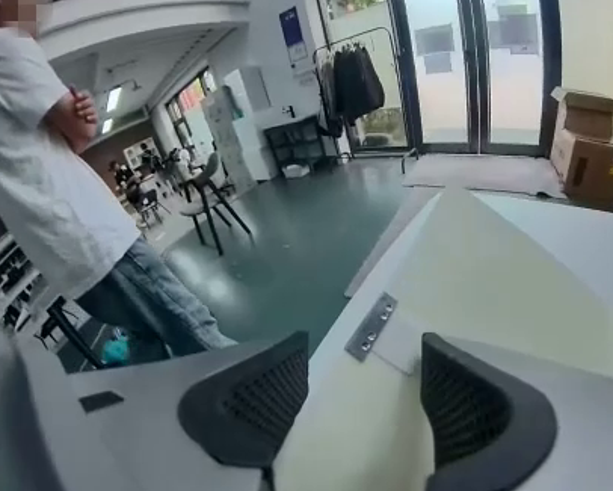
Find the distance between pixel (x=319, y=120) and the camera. Maybe 2.68 m.
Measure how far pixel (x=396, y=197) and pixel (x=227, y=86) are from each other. approx 2.98 m
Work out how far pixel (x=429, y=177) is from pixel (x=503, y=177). My estimate is 0.71 m.
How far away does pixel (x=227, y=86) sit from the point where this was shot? 2.98 m, roughly.
